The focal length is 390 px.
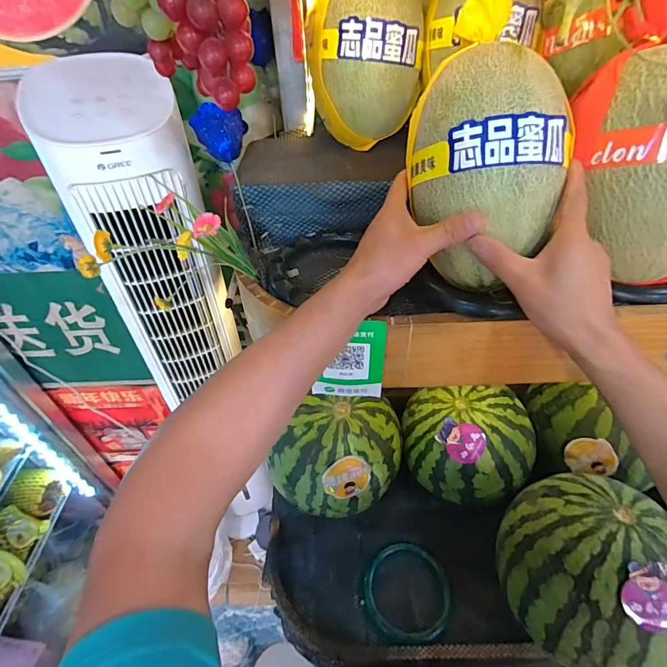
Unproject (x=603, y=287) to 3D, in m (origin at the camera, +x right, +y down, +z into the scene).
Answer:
(0.230, -0.039, 0.331)

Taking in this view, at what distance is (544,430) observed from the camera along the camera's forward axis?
0.645 metres

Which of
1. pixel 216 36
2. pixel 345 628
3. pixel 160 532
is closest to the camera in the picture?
pixel 160 532

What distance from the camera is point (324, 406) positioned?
57.6cm

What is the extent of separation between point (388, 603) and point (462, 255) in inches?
22.74

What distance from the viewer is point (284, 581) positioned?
656mm

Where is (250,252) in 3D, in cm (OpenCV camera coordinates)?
(-10.3, -10.1, 48.5)

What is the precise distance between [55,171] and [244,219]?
0.684 ft

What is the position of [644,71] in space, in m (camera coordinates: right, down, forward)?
(0.268, -0.225, 0.333)

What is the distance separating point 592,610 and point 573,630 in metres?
0.038

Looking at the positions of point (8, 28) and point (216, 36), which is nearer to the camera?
point (216, 36)

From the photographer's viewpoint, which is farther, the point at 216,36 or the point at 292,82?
the point at 292,82

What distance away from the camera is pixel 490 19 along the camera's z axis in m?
0.366

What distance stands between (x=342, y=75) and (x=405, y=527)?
2.354ft

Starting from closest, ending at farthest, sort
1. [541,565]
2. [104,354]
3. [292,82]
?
[541,565]
[292,82]
[104,354]

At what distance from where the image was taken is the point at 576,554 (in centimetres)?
46.9

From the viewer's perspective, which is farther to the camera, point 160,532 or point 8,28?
point 8,28

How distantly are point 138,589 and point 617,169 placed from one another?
484 millimetres

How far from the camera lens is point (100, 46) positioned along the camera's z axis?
55.8 cm

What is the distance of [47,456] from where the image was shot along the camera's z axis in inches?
46.37

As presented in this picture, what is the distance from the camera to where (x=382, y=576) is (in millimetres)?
653

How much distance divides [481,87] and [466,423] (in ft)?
1.405

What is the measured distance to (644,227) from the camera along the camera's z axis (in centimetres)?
34.6
